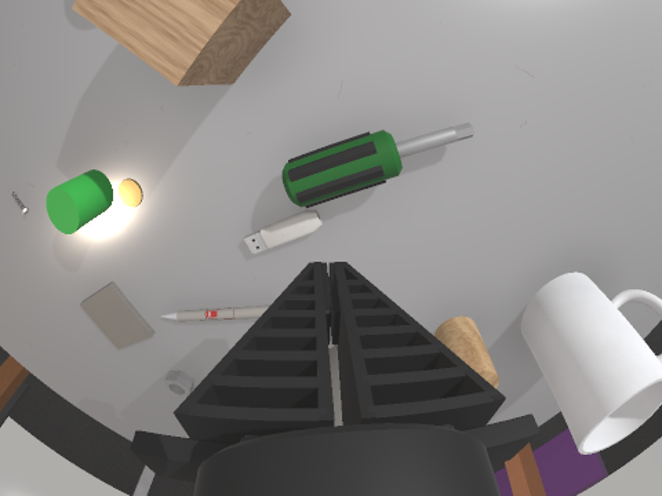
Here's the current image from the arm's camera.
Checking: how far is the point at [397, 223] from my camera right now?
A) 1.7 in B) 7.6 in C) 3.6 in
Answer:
B
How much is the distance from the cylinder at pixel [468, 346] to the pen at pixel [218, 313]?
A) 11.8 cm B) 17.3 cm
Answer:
B
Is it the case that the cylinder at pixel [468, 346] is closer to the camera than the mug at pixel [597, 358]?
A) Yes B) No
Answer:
B
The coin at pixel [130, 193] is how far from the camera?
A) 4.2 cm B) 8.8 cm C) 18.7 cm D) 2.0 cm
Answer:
C
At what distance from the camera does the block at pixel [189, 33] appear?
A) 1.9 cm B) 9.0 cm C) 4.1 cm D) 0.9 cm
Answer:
B
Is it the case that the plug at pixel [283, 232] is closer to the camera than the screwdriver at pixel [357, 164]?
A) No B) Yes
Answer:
A
